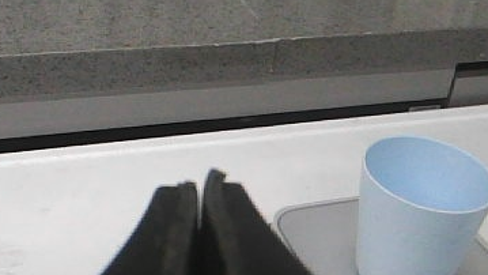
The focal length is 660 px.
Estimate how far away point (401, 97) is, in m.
0.691
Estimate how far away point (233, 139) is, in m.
0.620
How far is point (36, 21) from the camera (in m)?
0.591
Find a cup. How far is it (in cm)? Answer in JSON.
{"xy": [428, 192], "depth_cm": 41.1}
